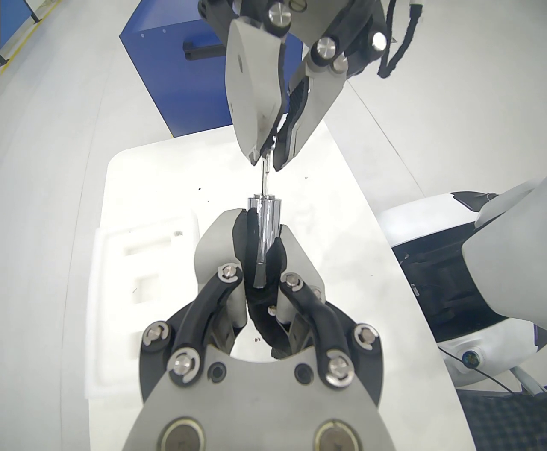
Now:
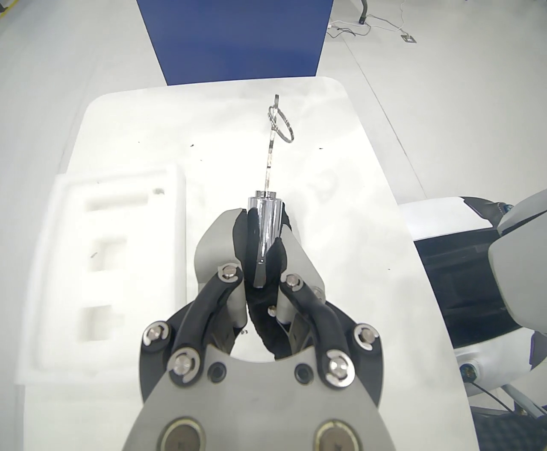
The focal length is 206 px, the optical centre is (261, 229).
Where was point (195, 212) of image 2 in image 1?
hidden
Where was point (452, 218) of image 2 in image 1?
[442, 215]
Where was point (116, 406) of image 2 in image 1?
hidden
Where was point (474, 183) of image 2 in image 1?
[469, 174]
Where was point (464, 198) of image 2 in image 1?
[454, 194]
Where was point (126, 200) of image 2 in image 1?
[154, 243]
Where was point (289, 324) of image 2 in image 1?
on the gripper
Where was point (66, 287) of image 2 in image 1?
[117, 318]
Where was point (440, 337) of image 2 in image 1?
[421, 329]
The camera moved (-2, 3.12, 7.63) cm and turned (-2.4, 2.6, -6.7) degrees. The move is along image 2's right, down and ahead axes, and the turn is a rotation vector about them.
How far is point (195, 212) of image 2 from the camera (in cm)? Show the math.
Match in image 1: hidden, so can't triangulate
Depth ≈ 34.1 cm
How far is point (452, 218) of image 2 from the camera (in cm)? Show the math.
Match in image 1: (442, 215)
Lens distortion: too large to triangulate
Depth ≈ 64.2 cm
